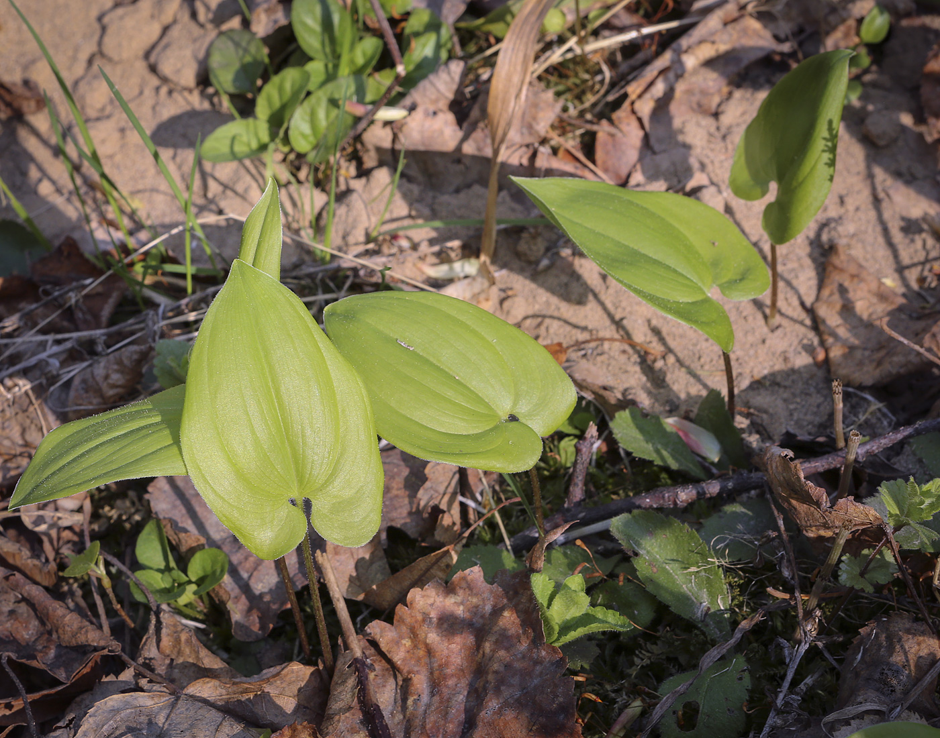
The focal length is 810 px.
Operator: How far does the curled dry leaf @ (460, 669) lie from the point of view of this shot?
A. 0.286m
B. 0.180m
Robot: B
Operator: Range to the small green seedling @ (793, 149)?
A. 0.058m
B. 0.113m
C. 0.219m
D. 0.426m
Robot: C
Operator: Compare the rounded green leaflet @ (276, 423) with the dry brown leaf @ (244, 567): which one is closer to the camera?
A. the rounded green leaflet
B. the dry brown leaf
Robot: A
